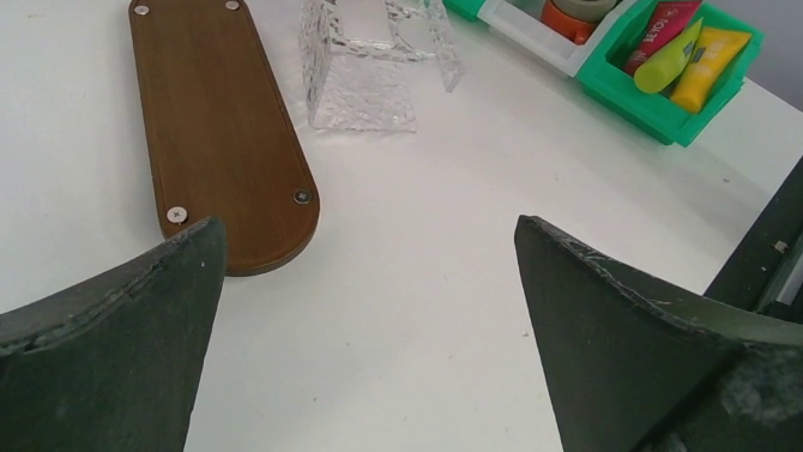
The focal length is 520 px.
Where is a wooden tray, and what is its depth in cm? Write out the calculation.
Position in the image: (230, 173)
Edges: (147, 137), (287, 117)
Size in the image = sqrt((287 - 147)**2 + (137 - 117)**2) = 141 px
True size ~ 9.8 cm
Distance = focal length * true size / size in the image = 520 * 9.8 / 141 = 36.1 cm
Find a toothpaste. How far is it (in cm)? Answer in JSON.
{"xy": [675, 11], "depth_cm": 55.1}
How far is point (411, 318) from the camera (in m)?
0.33
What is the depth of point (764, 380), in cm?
5.5
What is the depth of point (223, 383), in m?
0.28
